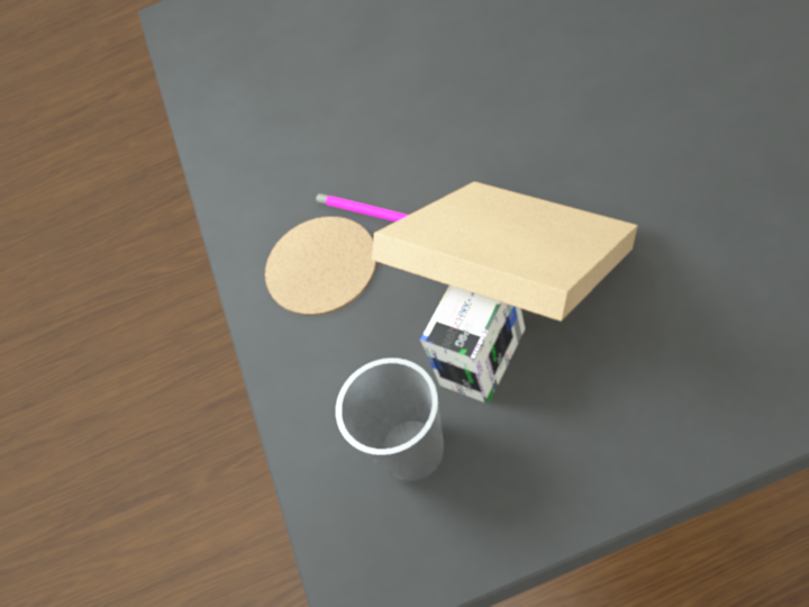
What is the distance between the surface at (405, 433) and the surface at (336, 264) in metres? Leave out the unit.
0.168
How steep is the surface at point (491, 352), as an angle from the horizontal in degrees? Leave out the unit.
90
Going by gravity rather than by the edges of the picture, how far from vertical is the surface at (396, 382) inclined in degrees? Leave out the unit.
8
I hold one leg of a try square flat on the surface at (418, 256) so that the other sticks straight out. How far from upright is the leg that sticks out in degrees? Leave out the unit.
52
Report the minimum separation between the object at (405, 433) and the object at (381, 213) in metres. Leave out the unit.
0.173
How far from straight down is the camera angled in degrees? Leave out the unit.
33
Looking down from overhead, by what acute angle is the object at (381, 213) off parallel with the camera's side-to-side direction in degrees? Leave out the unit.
25
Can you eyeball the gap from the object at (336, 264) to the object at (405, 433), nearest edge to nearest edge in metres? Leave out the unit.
0.115
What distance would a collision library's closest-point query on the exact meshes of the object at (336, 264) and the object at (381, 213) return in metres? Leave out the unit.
0.010
